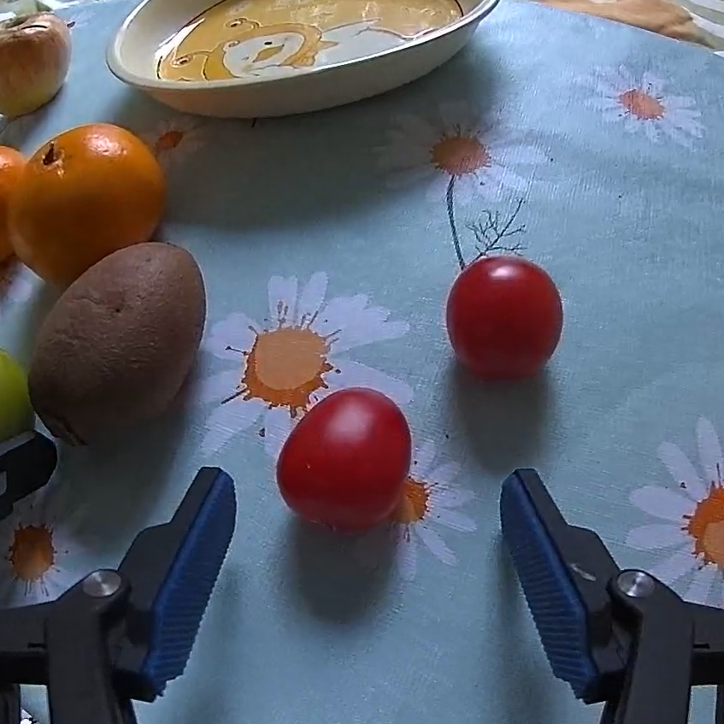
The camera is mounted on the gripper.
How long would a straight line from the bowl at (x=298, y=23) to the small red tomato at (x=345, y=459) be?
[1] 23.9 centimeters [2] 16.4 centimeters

1

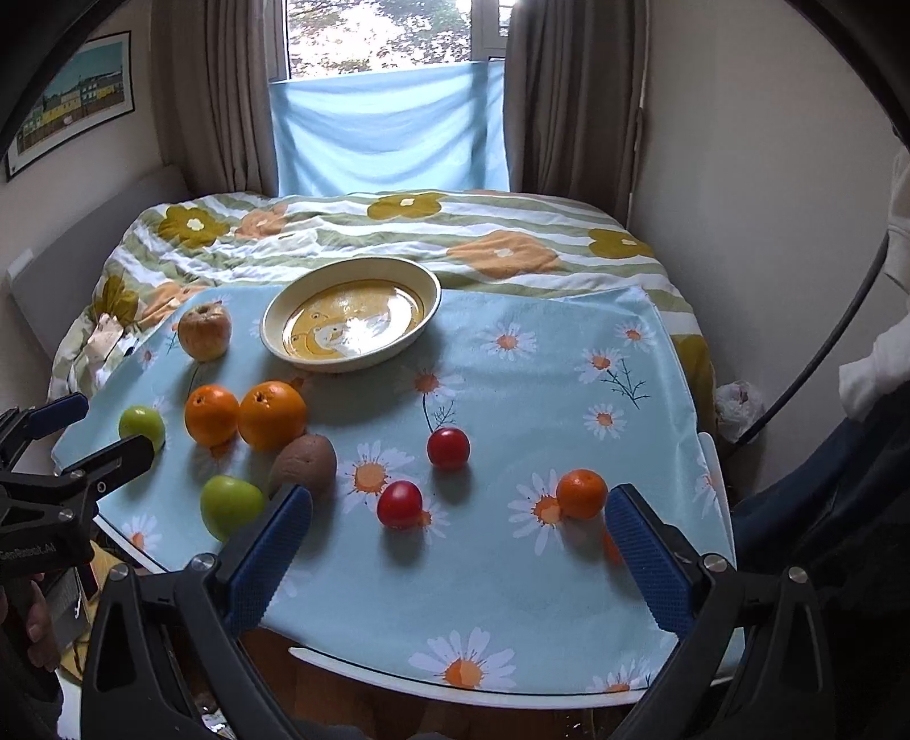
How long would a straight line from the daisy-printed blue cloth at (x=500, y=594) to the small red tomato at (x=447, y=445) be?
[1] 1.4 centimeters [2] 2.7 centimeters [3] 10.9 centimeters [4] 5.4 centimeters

3

